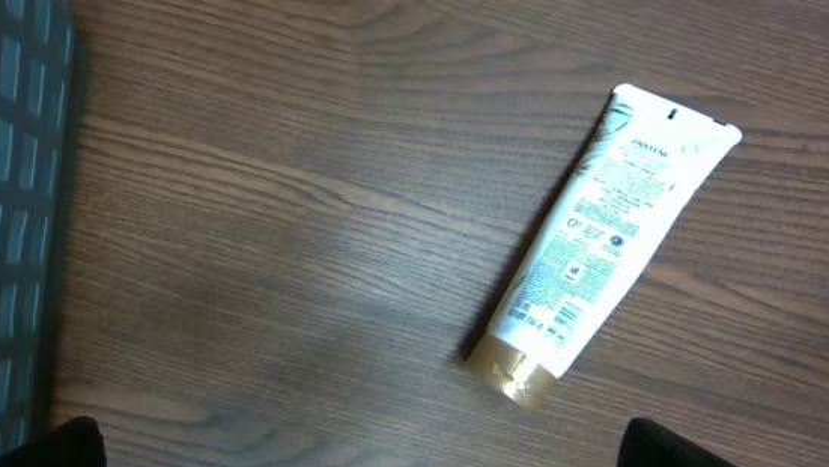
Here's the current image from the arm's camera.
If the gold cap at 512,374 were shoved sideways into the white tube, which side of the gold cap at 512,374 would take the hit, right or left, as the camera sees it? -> Right.
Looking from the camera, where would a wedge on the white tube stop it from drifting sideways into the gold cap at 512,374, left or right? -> Left.
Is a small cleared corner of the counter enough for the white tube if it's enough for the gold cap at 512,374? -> No.
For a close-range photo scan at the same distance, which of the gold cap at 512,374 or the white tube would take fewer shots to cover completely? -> The gold cap.
